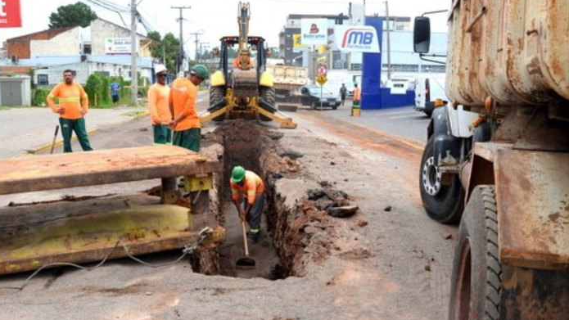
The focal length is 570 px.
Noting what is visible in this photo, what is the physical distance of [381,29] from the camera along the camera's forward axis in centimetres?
3032

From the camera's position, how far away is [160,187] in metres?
7.49

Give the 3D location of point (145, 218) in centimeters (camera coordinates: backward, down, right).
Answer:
(-546, 56, -134)

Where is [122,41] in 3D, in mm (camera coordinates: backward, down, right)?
(-61568, -13038, -17806)

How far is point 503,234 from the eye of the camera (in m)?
2.15

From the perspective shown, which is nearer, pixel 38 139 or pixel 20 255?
pixel 20 255

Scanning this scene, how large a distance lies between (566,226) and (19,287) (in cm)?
390

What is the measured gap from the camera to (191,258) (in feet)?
17.7

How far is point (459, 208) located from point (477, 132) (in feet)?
4.17

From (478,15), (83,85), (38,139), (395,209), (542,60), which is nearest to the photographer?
(542,60)

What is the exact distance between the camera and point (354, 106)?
27864mm

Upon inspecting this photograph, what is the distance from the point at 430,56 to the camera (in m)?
7.11

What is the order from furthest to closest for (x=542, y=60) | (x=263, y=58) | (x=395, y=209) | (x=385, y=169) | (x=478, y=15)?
(x=263, y=58), (x=385, y=169), (x=395, y=209), (x=478, y=15), (x=542, y=60)

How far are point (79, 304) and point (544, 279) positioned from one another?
10.3 ft

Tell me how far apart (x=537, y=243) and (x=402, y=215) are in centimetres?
455

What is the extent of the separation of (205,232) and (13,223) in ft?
6.19

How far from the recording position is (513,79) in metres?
2.67

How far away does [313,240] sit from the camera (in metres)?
5.77

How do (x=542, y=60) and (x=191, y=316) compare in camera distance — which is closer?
(x=542, y=60)

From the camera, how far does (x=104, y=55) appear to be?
5866 centimetres

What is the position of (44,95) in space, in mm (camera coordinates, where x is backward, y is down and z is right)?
(-31040, -3580, -13280)

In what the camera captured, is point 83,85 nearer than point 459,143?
No

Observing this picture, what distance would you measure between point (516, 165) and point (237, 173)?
5.07 m
